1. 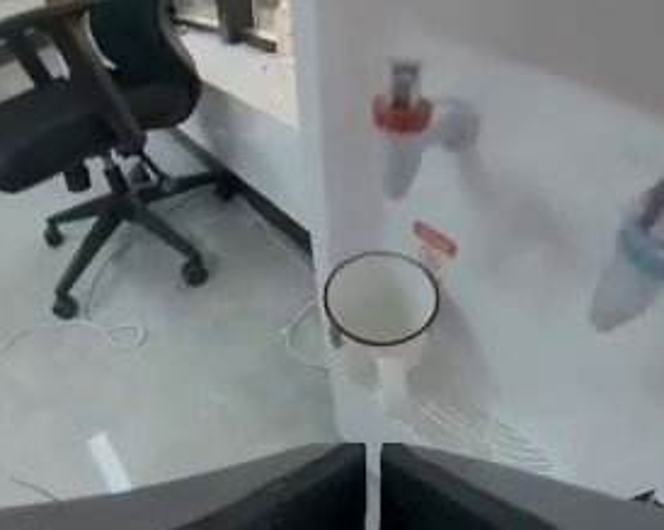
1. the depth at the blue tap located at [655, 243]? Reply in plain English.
Close to 3.7 inches.
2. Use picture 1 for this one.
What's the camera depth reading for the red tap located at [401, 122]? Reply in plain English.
Roughly 5.2 inches.
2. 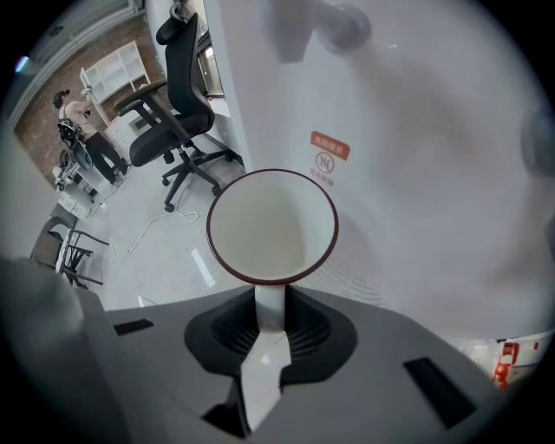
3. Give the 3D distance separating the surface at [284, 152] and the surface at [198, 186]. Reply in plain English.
roughly 40.1 inches
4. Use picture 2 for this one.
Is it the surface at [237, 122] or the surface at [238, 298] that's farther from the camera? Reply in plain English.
The surface at [237, 122].
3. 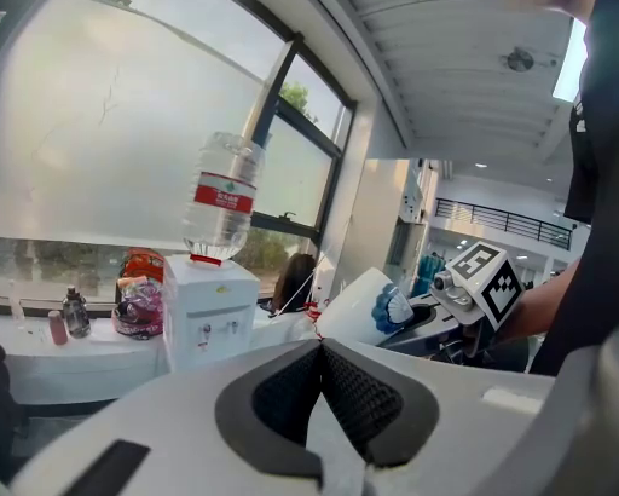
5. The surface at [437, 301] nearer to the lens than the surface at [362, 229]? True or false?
true
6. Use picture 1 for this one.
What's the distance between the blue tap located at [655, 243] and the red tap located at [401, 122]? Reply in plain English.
Around 4.0 inches.
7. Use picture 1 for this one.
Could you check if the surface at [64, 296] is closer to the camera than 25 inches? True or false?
false
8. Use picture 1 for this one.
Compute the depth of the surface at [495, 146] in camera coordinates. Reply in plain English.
I'd say 5.9 inches.
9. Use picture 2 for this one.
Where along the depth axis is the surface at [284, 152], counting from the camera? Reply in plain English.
Maybe 4.6 inches.
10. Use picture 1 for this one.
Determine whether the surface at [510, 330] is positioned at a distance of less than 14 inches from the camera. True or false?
true
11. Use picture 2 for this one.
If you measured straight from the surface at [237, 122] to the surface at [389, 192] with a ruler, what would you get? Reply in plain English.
Best guess: 5.4 inches.
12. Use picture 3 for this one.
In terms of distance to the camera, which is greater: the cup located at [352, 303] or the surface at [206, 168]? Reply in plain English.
It's the surface at [206, 168].
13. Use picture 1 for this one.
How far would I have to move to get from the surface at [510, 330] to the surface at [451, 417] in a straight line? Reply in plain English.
roughly 4.4 inches
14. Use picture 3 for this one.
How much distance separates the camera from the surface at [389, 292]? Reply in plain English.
I'd estimate 6.7 inches.
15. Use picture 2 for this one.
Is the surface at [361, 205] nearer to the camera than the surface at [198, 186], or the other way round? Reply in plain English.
The surface at [361, 205] is the nearer one.
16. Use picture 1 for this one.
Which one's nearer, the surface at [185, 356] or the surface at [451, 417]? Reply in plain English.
Going with the surface at [451, 417].
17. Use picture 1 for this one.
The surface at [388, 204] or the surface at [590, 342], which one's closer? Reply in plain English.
the surface at [590, 342]
